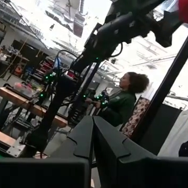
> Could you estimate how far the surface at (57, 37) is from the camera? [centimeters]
515.7 cm.
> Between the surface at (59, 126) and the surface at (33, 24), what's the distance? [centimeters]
437.2 cm.
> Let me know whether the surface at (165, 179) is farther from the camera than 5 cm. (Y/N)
N.
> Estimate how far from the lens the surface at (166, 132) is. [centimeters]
322.9 cm.
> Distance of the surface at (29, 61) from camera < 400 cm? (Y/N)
N.
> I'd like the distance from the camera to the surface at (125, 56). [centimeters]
465.3 cm.
